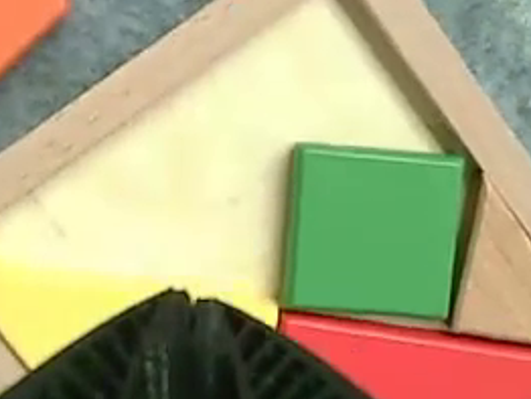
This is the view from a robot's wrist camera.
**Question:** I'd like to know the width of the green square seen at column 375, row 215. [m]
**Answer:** 0.035 metres

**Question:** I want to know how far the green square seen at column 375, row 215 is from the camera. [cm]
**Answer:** 18.8 centimetres

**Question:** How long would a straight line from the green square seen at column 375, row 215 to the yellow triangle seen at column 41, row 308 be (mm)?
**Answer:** 70 millimetres

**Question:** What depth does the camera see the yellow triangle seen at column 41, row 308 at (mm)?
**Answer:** 185 millimetres

